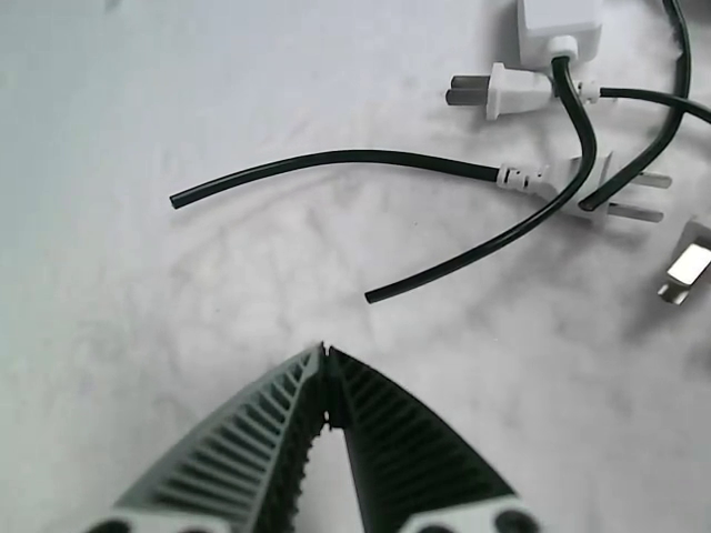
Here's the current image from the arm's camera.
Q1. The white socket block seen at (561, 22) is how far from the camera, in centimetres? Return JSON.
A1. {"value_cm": 16.1}

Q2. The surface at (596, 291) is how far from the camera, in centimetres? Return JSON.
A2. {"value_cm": 14.3}

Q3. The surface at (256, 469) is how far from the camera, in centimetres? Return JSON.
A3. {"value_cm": 9.1}

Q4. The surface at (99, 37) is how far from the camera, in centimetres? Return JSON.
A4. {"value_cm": 21.8}

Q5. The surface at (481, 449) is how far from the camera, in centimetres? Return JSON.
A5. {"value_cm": 13.7}

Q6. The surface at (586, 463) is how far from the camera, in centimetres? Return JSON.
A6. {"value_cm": 13.1}

